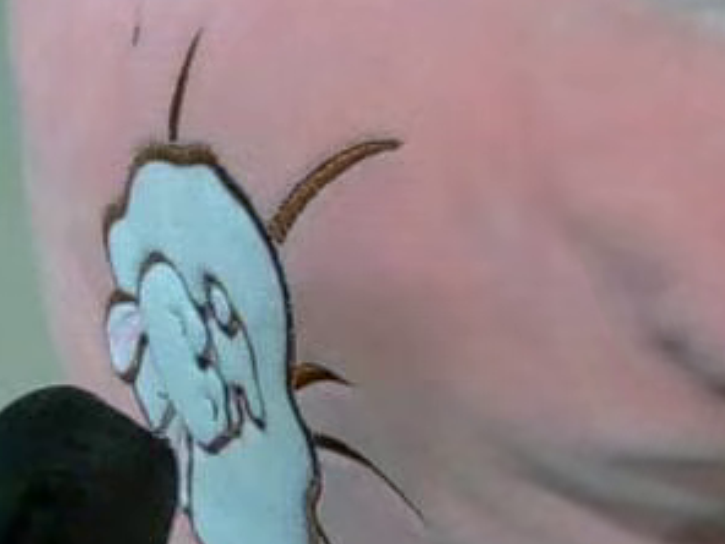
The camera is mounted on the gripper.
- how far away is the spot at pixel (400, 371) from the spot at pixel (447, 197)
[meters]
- Around 0.026 m.
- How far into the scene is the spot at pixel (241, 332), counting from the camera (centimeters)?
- About 16.3 cm.
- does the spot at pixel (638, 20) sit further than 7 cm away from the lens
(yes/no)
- yes
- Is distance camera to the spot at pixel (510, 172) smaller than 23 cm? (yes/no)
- yes
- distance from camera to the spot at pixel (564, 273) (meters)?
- Maybe 0.109 m.
